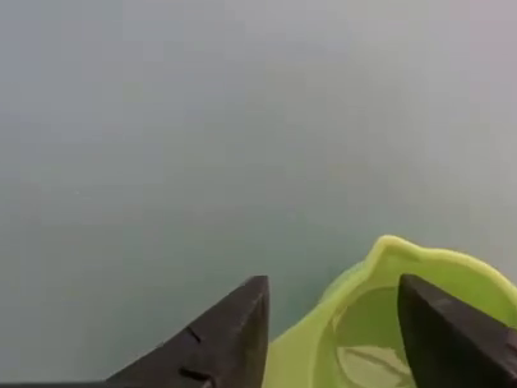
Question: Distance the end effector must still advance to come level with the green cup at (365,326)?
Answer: Roughly 2.1 cm

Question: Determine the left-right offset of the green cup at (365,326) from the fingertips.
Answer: Right by 0.9 cm

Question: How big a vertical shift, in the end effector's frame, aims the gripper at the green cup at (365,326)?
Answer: Down by 2.2 cm

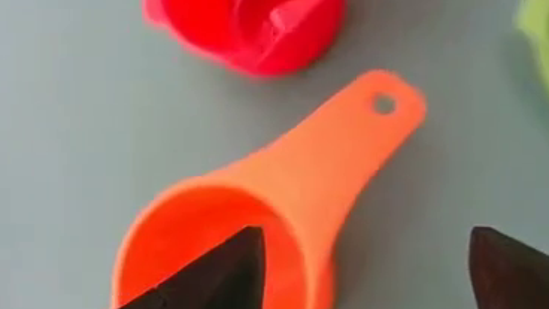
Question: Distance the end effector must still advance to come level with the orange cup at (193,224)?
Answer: Roughly 5.6 cm

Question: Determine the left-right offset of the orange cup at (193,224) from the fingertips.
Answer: Left by 5.7 cm

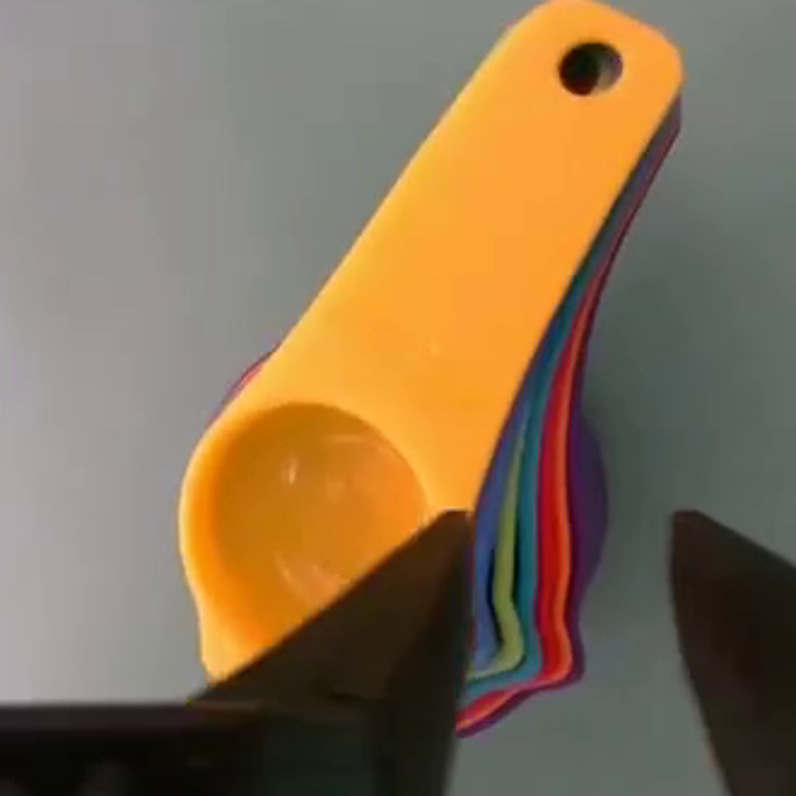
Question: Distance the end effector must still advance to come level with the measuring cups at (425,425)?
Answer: Roughly 1.1 cm

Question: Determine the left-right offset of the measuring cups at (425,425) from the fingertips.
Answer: Left by 2.1 cm

